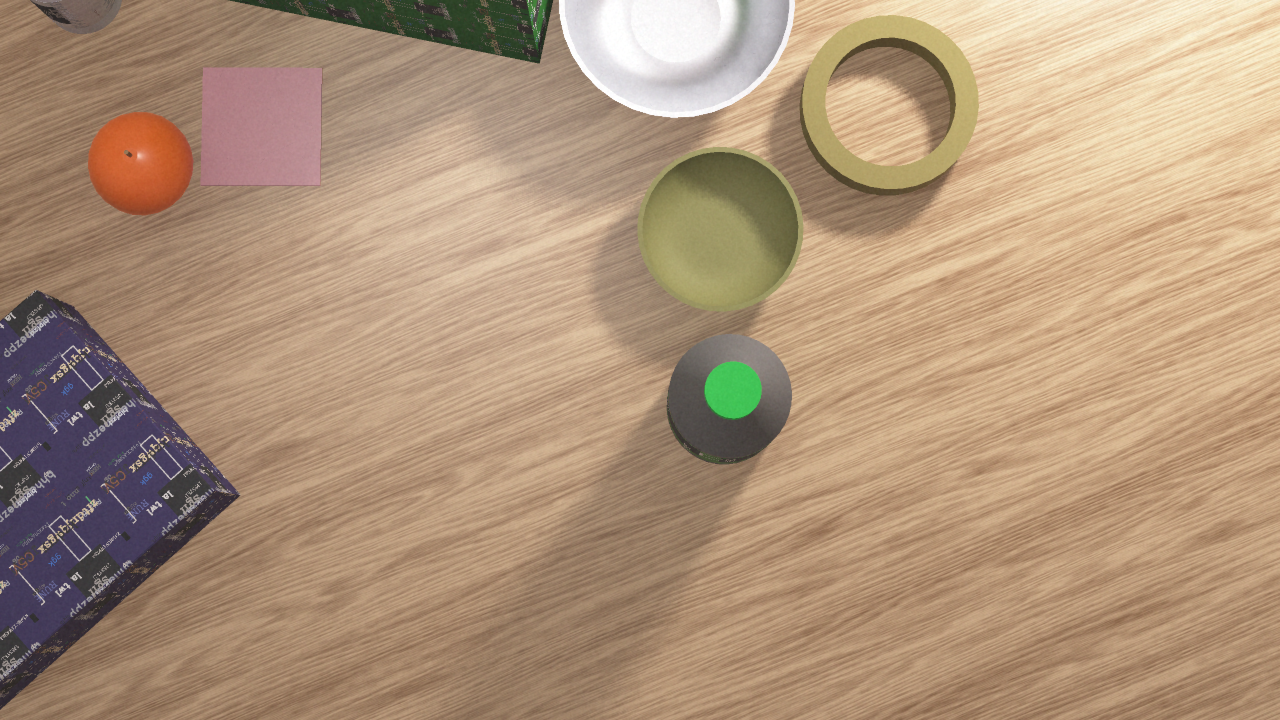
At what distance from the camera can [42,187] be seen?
1.348 meters

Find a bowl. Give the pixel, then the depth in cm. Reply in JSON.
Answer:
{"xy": [720, 229], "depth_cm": 134.2}

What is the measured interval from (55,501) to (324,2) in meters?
0.320

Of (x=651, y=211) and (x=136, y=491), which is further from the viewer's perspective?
(x=651, y=211)

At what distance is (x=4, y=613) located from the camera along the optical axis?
124.2 centimetres

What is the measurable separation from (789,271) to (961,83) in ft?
0.490

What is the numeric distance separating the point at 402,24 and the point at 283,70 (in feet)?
0.270

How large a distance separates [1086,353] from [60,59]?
2.070 ft

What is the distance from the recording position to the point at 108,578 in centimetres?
124.4

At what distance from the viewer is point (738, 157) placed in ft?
4.360

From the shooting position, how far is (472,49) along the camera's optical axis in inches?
53.25

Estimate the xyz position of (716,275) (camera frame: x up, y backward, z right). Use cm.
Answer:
(5.0, -133.9, 4.5)

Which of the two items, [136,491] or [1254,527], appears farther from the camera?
[1254,527]

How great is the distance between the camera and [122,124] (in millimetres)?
1302

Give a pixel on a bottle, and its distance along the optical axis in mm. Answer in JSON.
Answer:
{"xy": [728, 399], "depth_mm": 1200}

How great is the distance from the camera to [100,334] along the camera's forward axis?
4.399ft

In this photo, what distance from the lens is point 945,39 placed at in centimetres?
133.1

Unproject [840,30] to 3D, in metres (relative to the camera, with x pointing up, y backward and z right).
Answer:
(0.192, -1.332, 0.117)
